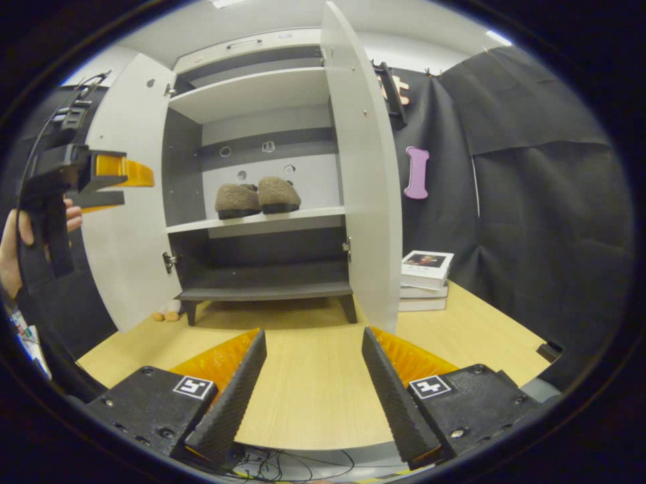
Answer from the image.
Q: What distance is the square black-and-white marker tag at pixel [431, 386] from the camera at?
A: Roughly 2.4 inches from the viewpoint.
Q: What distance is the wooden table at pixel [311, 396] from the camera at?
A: Roughly 10.9 inches from the viewpoint.
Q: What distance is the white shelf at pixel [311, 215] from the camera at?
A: Roughly 17.4 inches from the viewpoint.
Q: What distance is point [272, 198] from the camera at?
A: Roughly 16.5 inches from the viewpoint.
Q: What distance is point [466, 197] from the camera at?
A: Roughly 35.5 inches from the viewpoint.
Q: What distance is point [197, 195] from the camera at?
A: Roughly 25.3 inches from the viewpoint.
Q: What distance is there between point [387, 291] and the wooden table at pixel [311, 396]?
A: roughly 9.9 inches
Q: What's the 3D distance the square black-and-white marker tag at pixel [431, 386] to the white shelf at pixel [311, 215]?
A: Straight line: 16.1 inches.
